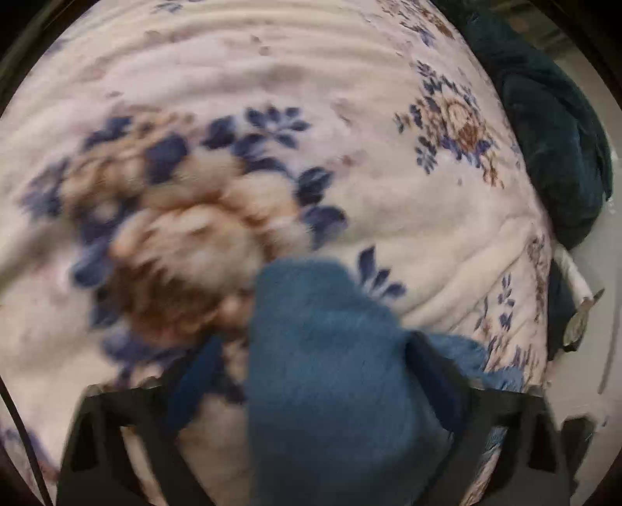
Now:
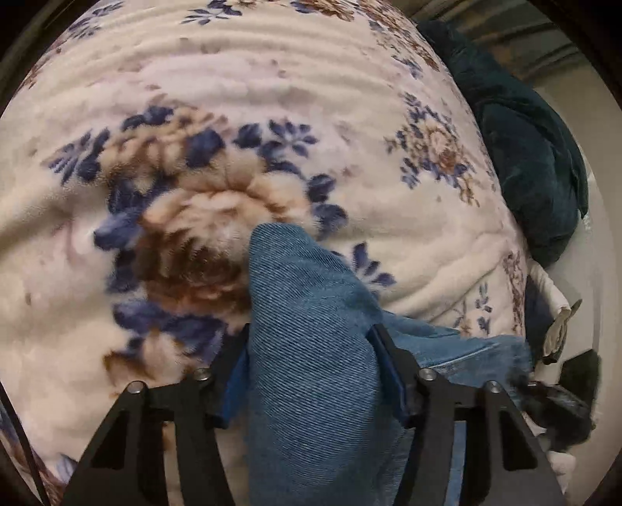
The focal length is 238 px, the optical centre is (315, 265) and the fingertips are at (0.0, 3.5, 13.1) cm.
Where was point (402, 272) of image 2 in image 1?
[417, 276]
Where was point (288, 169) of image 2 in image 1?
[272, 166]
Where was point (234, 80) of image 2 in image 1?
[206, 68]
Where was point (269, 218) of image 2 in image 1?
[248, 235]
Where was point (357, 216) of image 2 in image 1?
[361, 215]
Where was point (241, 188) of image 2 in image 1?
[213, 199]
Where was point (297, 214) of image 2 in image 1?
[283, 224]
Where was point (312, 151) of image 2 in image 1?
[302, 140]
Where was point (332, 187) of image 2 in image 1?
[329, 182]
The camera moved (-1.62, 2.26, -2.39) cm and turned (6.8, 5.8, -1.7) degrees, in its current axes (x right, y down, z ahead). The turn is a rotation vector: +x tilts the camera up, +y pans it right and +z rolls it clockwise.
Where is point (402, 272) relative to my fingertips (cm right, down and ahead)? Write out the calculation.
In image 1: (417, 276)
Lens distortion: small
Without the rotation = (417, 276) rotated by (-6.8, -5.8, 1.7) degrees = (390, 306)
Parallax in y = 306 − 272 = 34 px
Pixels from centre = 306 − 265 = 41 px
Depth = (focal length × move down − pixels from centre × move ahead) / parallax = (238 × 2.26 − 41 × (-2.39)) / 34 = (537.88 − (-97.99)) / 34 = 635.87 / 34 = 18.7 cm
Right of the camera ≈ 7.1 cm
Down from the camera ≈ 0.6 cm
Offset = (right, down, depth) − fingertips = (7.1, 0.6, 18.7) − (0.0, 3.5, 13.1) = (7.1, -2.9, 5.6) cm
Between the fingers? no
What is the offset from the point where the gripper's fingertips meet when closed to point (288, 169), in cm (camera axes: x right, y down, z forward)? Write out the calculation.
In image 1: (272, 166)
Lens distortion: small
Without the rotation = (272, 166) rotated by (-6.8, -5.8, 1.7) degrees = (251, 194)
Parallax in x = 251 − 288 = -37 px
Pixels from centre = 251 − 315 = -64 px
Depth = (focal length × move right − pixels from centre × move ahead) / parallax = (238 × (-1.62) − (-64) × (-2.39)) / (-37) = (-385.56 − 152.96) / (-37) = -538.52 / (-37) = 14.6 cm
Right of the camera ≈ -1.8 cm
Down from the camera ≈ -6.3 cm
Offset = (right, down, depth) − fingertips = (-1.8, -6.3, 14.6) − (0.0, 3.5, 13.1) = (-1.8, -9.8, 1.5) cm
Between the fingers? no
